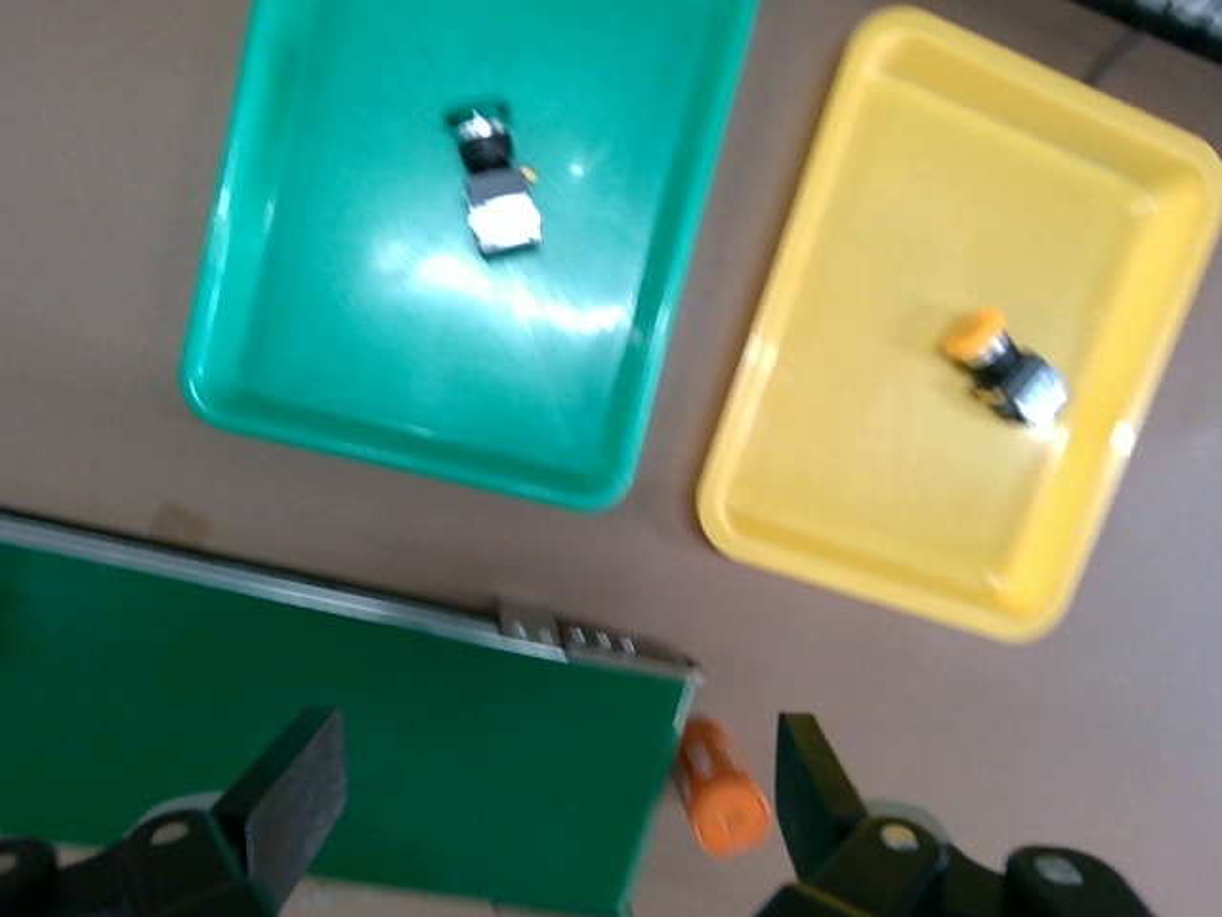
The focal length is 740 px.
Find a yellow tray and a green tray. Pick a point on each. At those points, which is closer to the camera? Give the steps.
Yellow tray: pixel (900, 495), depth ≈ 48.6 cm
Green tray: pixel (382, 365), depth ≈ 42.7 cm
Compare the depths: 42.7 < 48.6
Answer: green tray
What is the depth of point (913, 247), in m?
0.464
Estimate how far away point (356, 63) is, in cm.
40.4
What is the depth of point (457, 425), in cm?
43.7
